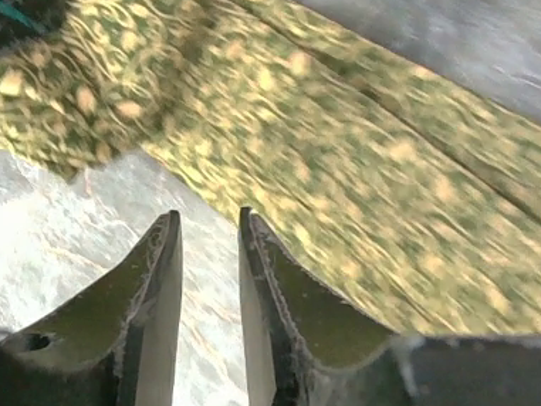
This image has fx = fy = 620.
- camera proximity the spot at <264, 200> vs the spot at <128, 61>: the spot at <128, 61>
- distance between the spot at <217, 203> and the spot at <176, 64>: 4.9 cm
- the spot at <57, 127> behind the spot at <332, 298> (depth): 6.6 cm
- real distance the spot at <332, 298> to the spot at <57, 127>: 10.0 cm
